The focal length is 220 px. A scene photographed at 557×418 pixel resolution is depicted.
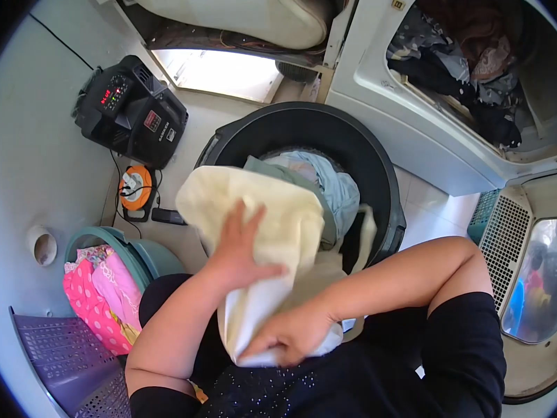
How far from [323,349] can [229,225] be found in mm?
244

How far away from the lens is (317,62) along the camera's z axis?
44.8 centimetres

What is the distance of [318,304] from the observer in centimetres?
22.9

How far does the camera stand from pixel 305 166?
0.72 metres

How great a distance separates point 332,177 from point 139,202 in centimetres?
73.7

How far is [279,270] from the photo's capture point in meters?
0.33

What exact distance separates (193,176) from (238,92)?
59.6cm

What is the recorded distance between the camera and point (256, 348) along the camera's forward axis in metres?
0.23

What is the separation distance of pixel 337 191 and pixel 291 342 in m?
0.56

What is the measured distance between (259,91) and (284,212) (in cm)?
65.7

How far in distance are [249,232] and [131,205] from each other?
675mm

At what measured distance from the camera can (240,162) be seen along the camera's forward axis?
76.8 cm

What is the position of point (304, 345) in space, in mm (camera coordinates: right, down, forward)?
(29, 162, 217)

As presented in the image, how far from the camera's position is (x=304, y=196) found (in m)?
0.39

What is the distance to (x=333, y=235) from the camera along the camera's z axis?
67.3 cm

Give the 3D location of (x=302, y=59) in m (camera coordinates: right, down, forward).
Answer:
(0.056, -0.383, 0.447)

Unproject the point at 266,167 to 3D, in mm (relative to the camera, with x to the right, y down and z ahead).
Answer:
(-40, -136, 705)

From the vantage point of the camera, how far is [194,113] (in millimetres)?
824
